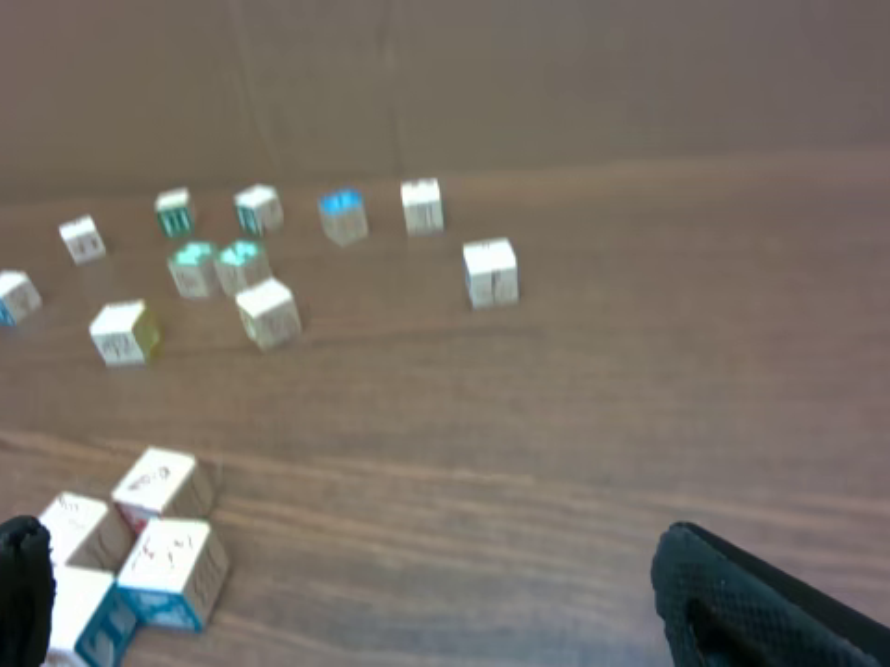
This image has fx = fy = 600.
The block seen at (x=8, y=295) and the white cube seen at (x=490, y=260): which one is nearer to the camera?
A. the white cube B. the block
A.
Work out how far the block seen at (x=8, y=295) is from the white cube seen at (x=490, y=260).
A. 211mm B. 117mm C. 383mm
C.
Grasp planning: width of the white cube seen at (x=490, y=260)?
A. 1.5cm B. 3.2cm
B.
